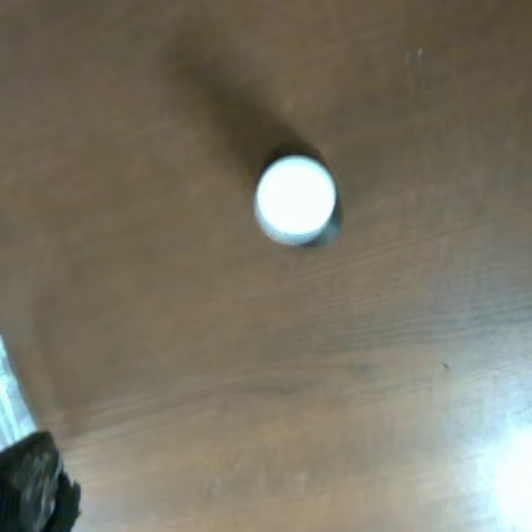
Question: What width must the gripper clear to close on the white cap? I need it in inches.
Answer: 1.2 in

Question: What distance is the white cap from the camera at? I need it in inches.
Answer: 7.7 in

